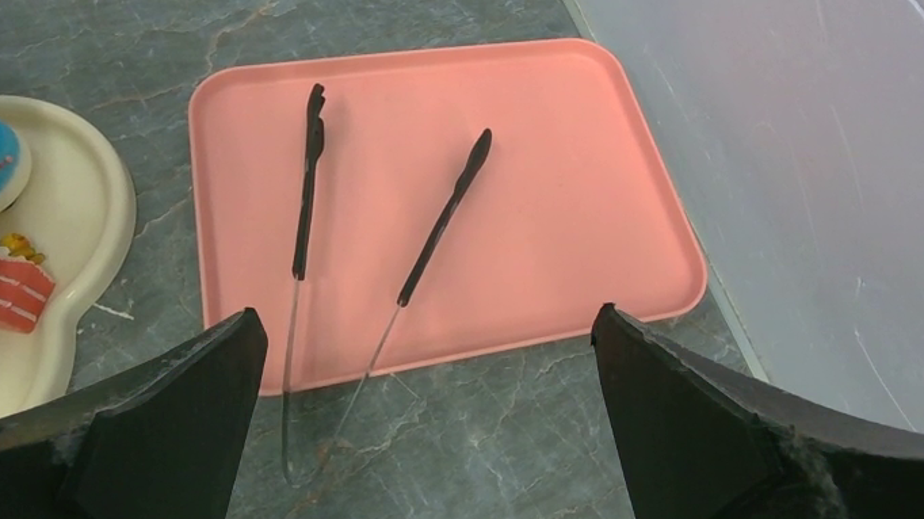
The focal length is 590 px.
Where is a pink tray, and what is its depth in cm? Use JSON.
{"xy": [567, 240], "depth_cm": 37.9}
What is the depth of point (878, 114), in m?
0.296
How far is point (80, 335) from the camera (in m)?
0.321
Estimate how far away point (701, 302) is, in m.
0.378
